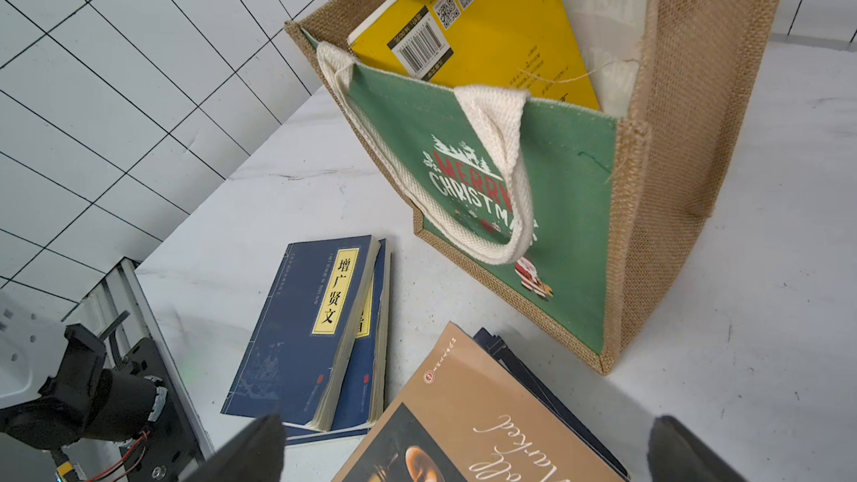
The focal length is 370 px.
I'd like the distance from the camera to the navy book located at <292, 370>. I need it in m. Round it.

0.37m

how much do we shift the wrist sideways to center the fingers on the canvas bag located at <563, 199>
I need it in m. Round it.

0.05m to the right

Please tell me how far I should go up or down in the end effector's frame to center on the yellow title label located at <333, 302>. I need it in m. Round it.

0.16m down

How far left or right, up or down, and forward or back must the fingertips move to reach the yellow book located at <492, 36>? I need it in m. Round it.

0.02m to the right; 0.08m up; 0.25m forward

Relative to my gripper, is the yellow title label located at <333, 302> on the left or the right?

Left

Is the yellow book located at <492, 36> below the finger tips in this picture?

No

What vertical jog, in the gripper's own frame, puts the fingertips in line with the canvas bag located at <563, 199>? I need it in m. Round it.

0.01m up

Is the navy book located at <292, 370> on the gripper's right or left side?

Left

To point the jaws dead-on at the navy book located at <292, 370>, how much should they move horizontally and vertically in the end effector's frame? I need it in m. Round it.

0.17m to the left; 0.20m down

